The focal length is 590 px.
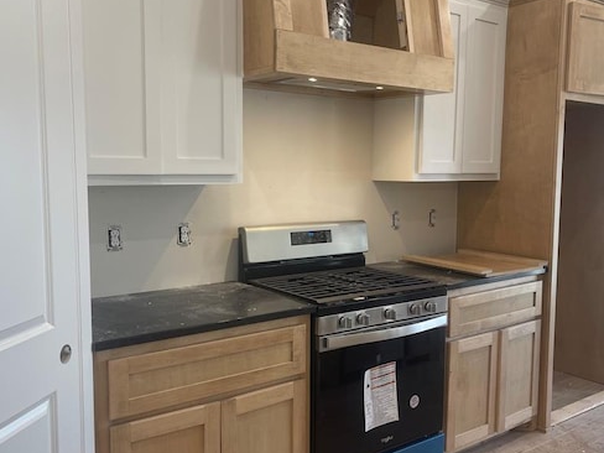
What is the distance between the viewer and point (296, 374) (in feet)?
7.13

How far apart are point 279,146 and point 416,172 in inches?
26.9

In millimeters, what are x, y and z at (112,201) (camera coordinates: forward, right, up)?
(2299, -732, 98)

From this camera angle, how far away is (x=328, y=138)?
290 cm

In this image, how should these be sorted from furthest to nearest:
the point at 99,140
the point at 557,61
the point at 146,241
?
1. the point at 557,61
2. the point at 146,241
3. the point at 99,140

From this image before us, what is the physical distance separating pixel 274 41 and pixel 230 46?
0.21 metres

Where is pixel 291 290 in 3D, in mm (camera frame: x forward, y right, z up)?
(2393, -42, -256)

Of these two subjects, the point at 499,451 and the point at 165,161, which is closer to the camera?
the point at 165,161

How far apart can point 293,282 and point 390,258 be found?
88 centimetres

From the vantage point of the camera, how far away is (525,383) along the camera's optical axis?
3035 millimetres

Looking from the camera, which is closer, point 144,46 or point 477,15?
point 144,46

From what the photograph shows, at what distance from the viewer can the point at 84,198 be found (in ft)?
5.55

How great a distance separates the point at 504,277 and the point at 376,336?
0.86 metres

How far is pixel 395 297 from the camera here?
2.39m

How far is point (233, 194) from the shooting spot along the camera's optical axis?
2613 millimetres

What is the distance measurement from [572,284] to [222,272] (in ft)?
8.30

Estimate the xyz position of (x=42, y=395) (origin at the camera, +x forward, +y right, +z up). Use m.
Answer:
(1.56, -0.68, -0.44)

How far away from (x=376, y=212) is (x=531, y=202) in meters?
0.80

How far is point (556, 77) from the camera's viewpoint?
114 inches

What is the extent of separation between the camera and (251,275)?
8.55ft

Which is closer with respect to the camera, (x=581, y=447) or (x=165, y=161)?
(x=165, y=161)

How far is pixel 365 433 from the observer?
2.36 m

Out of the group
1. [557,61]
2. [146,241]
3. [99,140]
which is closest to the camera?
[99,140]
